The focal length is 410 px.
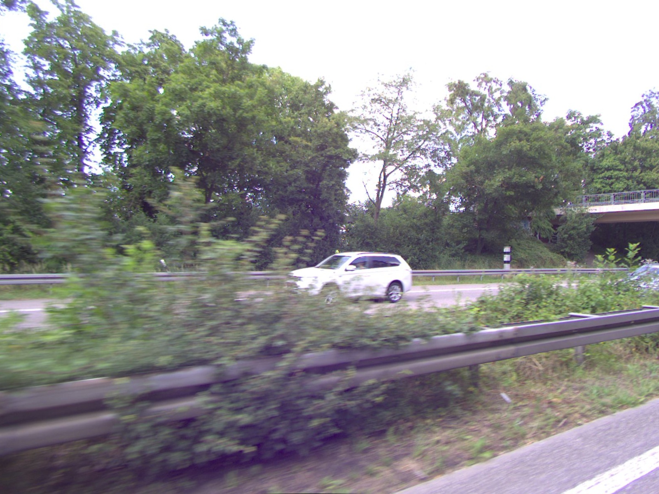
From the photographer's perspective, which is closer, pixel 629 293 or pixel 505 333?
pixel 505 333

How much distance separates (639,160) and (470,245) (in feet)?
80.7

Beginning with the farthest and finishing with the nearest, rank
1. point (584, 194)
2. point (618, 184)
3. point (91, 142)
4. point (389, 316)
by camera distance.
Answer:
point (584, 194)
point (618, 184)
point (91, 142)
point (389, 316)

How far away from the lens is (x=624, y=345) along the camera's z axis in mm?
6080

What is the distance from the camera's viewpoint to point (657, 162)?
4280 cm

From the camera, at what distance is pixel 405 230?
26.2m

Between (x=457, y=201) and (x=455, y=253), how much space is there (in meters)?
5.11

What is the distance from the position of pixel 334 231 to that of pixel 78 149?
17.0 m

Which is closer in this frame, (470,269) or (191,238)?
(191,238)

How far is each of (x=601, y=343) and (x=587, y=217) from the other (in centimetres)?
3697

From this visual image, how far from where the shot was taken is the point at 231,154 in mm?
17119

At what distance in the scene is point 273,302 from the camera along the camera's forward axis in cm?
296

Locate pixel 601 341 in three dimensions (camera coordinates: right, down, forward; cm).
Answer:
(372, 124, 568)

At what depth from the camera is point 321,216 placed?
2284cm

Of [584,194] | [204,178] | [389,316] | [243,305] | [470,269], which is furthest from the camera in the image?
[584,194]

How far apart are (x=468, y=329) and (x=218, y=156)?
50.4 ft

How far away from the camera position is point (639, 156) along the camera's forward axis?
142ft

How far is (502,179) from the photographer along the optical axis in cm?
2578

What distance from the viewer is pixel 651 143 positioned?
140ft

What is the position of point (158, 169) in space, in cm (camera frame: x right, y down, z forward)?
(-727, -316, 1699)

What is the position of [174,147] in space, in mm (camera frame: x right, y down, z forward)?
(-6233, -3826, 16143)

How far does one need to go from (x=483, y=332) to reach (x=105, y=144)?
113ft

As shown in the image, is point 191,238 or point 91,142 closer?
point 191,238
